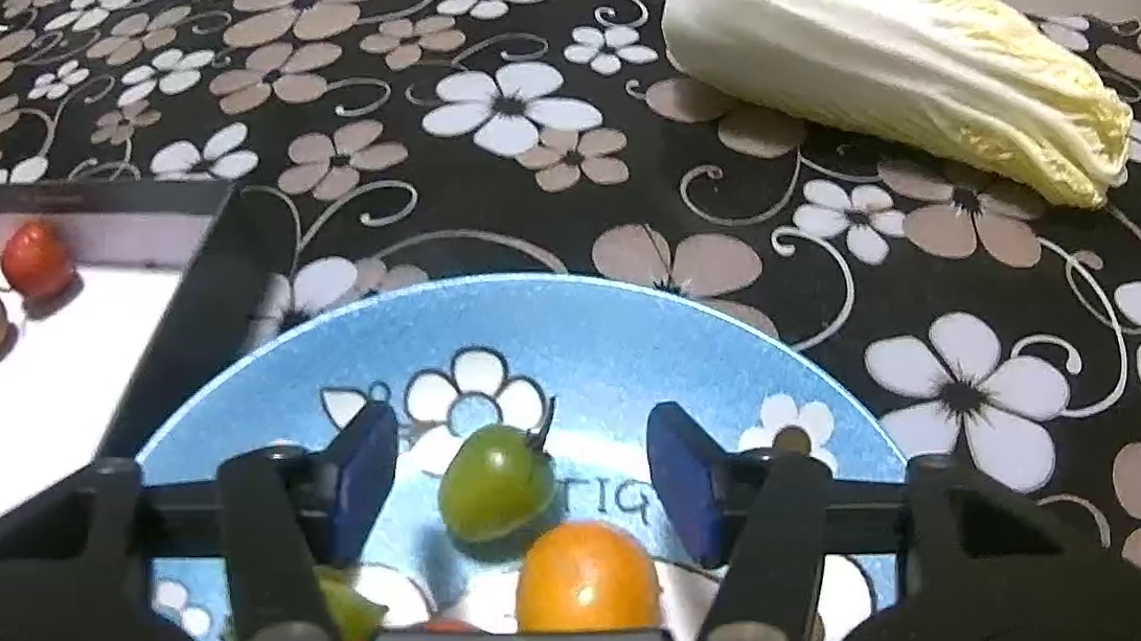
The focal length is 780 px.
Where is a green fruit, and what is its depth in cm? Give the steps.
Pixel: (500, 481)
Edge pixels: (439, 494), (551, 469)
Size in pixels = sqrt((551 - 439)^2 + (494 - 469)^2) = 115 px
True size ≈ 2.7 cm
Depth = focal length * true size / size in pixels = 780 * 2.7 / 115 = 18.3 cm
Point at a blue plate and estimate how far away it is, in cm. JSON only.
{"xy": [459, 353], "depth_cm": 21.7}
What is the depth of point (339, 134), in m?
0.338
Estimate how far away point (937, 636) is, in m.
0.051
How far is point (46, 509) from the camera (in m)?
0.072
